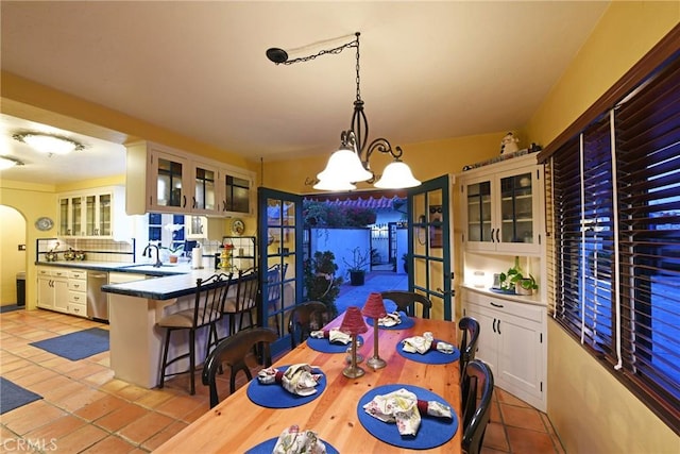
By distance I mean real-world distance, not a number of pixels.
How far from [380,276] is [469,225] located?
6.61m

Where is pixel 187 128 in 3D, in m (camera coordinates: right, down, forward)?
(-1.47, -0.95, 2.78)

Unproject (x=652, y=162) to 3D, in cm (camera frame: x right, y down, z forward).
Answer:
(119, -25, 110)

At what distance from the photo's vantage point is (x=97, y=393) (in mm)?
2512

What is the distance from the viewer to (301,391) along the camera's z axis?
46.7 inches

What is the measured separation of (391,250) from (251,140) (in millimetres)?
9283

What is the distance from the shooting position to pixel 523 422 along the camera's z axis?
2.13 m

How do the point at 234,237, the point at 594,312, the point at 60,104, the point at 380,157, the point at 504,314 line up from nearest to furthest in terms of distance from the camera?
the point at 594,312, the point at 60,104, the point at 504,314, the point at 380,157, the point at 234,237

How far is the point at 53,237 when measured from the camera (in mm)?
5484

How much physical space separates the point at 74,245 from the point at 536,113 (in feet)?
25.0

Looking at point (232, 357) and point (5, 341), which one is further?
point (5, 341)

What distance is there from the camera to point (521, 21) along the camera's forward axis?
1412 millimetres

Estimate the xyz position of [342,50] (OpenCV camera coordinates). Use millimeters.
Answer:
(15, -997, 1631)

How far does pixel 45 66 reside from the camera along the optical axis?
1.73 m

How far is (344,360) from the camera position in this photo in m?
1.51

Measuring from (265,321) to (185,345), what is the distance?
801mm

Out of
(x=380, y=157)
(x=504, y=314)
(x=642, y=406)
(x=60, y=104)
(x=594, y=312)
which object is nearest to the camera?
(x=642, y=406)

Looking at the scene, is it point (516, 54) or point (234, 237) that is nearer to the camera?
point (516, 54)

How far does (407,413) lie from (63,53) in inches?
97.6

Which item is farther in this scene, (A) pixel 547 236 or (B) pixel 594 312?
(A) pixel 547 236

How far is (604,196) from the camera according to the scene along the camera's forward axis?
1.42m

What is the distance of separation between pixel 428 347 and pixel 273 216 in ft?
7.61

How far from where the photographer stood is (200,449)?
884 mm
